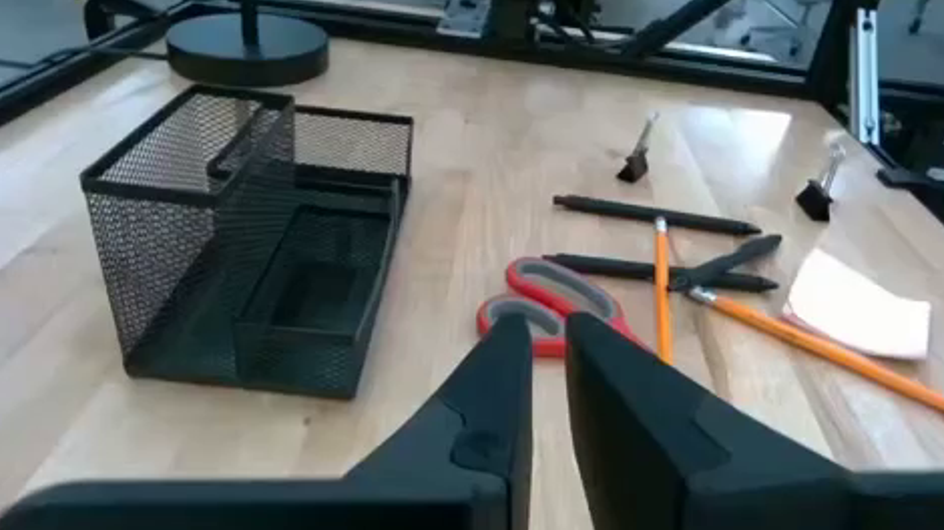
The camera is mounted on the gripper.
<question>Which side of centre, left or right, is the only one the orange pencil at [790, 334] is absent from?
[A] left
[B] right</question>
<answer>A</answer>
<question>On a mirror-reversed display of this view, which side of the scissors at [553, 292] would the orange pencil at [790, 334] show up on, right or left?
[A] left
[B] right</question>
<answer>A</answer>
